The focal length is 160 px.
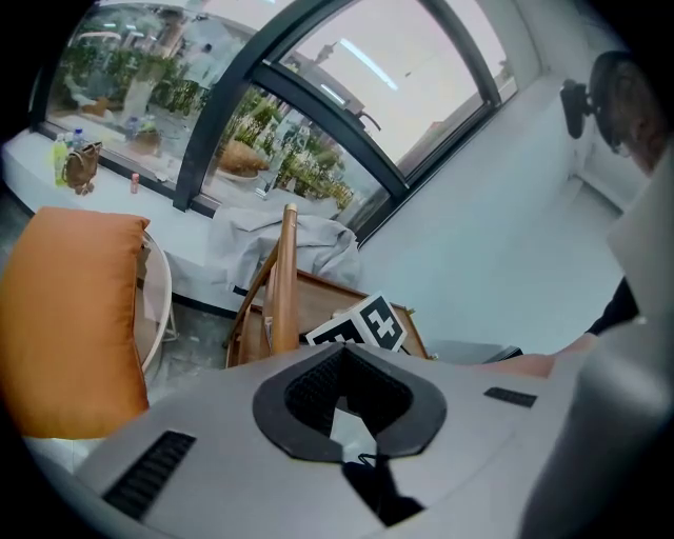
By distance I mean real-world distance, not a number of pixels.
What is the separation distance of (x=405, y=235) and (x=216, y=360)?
1098 millimetres

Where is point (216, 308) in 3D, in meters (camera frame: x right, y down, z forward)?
(-0.608, 0.209, 0.656)

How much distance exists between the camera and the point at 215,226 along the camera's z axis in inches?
22.45

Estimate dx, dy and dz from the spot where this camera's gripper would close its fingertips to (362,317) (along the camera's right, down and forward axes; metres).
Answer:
(0.013, -0.006, 0.033)

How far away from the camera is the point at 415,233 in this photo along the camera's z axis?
0.69 meters

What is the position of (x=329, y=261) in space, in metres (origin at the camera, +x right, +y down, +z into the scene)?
(-0.046, -0.022, 0.680)

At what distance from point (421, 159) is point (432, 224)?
0.37 metres

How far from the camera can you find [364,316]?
0.478 feet

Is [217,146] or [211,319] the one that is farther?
[211,319]

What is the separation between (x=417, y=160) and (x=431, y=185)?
0.506 feet

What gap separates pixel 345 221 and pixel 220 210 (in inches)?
29.66

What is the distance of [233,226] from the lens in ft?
1.95

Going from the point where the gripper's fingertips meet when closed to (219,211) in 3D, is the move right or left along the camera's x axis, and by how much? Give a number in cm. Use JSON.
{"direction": "left", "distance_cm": 56.4}

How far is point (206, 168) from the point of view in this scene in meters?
0.54

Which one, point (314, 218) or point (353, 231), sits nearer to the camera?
point (314, 218)

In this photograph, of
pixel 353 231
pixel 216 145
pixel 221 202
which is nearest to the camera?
pixel 216 145

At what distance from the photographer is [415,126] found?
1.835 ft

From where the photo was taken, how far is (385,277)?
0.80 meters

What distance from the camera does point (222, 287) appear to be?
0.53 metres

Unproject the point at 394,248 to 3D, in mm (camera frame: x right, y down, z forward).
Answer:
(266, -87, 750)

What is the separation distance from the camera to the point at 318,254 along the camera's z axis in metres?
0.68

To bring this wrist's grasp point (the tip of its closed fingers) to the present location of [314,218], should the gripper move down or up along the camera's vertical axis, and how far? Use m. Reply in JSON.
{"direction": "up", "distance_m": 0.297}

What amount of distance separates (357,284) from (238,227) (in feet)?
2.10

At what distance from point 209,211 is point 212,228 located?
134 mm

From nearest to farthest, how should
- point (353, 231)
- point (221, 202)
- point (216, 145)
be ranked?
1. point (216, 145)
2. point (221, 202)
3. point (353, 231)

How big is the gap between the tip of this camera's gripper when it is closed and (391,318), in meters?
0.08

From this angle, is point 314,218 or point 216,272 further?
point 314,218
